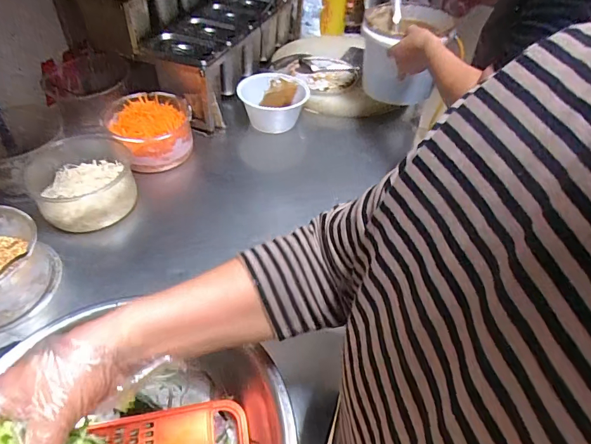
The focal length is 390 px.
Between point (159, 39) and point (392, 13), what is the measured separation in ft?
1.74

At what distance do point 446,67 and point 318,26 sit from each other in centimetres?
72.9

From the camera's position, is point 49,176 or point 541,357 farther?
point 49,176

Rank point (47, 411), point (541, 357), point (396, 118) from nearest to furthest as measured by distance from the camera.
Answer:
point (541, 357), point (47, 411), point (396, 118)

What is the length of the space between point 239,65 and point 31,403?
3.399 feet

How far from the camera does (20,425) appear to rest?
0.827 ft

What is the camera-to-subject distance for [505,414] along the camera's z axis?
183 mm

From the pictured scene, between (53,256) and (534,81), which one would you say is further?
(53,256)

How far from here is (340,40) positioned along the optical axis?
1.41m

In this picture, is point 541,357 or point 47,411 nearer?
point 541,357

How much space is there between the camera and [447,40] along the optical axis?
2.639 ft

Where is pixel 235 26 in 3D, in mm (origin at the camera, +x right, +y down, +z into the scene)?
(-140, -459, 919)

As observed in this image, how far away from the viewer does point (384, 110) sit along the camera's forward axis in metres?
1.02

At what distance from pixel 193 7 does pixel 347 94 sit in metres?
0.46

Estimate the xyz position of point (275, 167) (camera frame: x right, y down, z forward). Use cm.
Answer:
(-5.7, -15.6, 111.5)

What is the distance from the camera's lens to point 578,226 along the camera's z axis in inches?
6.89

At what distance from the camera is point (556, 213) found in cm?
18.6

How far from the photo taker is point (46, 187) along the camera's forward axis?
0.73 m

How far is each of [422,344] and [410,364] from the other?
0.01 m

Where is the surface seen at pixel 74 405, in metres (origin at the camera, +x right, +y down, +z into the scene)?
(-0.150, 0.124, 0.265)

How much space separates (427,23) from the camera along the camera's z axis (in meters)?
0.76

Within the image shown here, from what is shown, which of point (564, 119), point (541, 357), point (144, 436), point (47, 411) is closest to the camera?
point (541, 357)

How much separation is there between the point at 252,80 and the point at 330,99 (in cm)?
20.8
